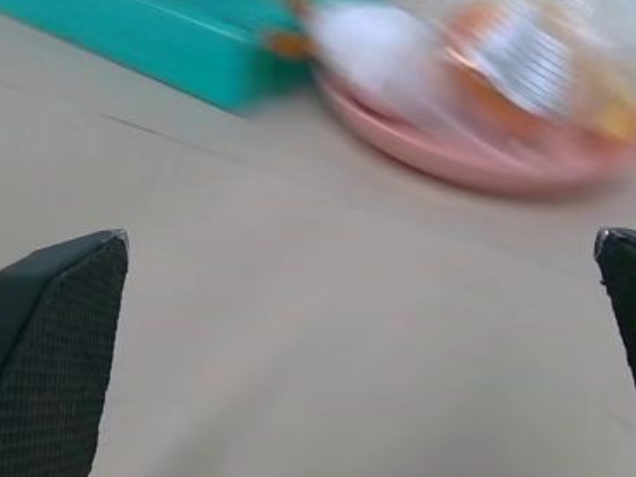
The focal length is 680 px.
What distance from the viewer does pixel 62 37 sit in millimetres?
391

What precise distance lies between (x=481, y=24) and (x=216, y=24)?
0.138 m

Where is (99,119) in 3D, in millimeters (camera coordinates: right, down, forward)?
(-107, -58, 327)

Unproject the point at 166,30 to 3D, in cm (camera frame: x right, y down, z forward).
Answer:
(-8.1, -11.1, 35.4)

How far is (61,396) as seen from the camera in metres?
0.075

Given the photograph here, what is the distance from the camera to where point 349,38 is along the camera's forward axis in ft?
1.157

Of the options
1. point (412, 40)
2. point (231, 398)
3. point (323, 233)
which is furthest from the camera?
point (412, 40)

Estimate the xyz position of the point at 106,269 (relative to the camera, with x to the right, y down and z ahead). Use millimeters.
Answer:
(-28, 4, 90)

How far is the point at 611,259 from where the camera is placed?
0.098 metres

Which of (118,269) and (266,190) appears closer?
(118,269)

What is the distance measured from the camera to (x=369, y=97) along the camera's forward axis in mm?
335

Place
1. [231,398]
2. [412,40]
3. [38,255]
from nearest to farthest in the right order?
[38,255] → [231,398] → [412,40]

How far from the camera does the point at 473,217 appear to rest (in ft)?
0.984

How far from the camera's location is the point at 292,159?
319 millimetres

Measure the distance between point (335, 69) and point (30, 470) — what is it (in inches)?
12.19

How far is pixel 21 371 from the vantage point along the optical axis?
0.213 ft

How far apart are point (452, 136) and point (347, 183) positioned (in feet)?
0.188

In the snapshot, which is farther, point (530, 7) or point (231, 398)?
point (530, 7)

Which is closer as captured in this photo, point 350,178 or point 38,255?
point 38,255

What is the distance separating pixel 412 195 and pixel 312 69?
114mm

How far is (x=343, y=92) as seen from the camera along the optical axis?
1.144 ft

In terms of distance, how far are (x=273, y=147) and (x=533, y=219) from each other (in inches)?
4.87

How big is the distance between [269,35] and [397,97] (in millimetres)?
78
